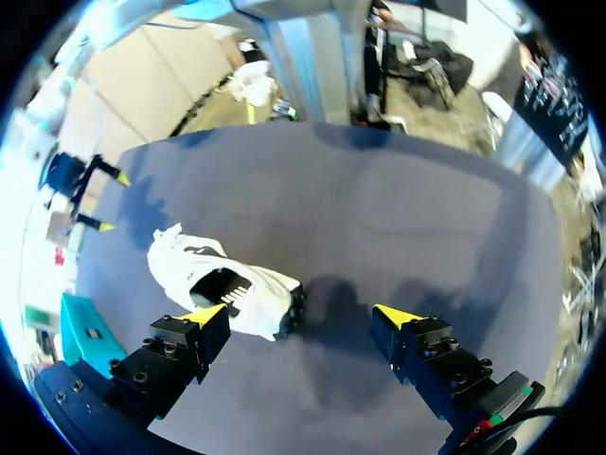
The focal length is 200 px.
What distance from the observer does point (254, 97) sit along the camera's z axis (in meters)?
1.62

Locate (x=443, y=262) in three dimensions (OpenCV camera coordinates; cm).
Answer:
(20.9, 4.4, 23.9)

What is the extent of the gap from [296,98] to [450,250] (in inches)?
27.80

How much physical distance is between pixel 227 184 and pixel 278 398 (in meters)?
0.39

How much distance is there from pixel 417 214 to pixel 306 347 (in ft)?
0.83

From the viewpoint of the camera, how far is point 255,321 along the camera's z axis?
0.18 metres

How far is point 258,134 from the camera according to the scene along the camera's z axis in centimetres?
39.9

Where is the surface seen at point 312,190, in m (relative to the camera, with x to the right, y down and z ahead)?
(0.019, -0.068, 0.321)

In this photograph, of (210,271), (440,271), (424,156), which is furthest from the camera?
(424,156)

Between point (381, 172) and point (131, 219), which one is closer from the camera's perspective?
point (381, 172)

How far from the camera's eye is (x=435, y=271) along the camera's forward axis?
0.781 ft

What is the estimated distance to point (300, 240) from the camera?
0.974 feet

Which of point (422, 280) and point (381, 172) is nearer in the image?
point (422, 280)

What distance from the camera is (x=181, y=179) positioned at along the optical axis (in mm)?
410

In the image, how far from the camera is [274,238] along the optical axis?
0.31 m

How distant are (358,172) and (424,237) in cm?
15.1

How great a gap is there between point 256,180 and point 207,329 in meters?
0.31

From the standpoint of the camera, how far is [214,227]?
339 millimetres

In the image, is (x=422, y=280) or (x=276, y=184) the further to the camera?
(x=276, y=184)

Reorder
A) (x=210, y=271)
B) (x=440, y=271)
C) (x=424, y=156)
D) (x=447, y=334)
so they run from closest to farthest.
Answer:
(x=447, y=334)
(x=210, y=271)
(x=440, y=271)
(x=424, y=156)

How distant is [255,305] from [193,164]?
0.40m

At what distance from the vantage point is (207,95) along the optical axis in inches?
79.37

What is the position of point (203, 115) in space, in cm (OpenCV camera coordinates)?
(-118.7, -140.7, 190.5)
